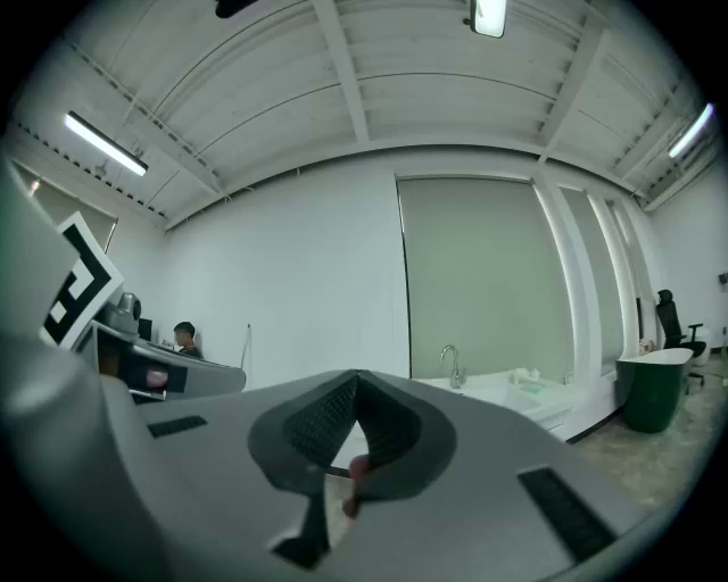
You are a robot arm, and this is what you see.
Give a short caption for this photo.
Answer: Gripper view of a white room with a sink
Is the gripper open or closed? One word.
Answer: Closed
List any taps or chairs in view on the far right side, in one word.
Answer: Chair
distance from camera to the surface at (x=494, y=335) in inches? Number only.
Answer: 42.2
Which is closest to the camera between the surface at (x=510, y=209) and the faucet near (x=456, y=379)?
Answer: faucet near (x=456, y=379)
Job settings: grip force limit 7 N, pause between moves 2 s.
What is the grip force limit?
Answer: The grip force limit is 7 N.
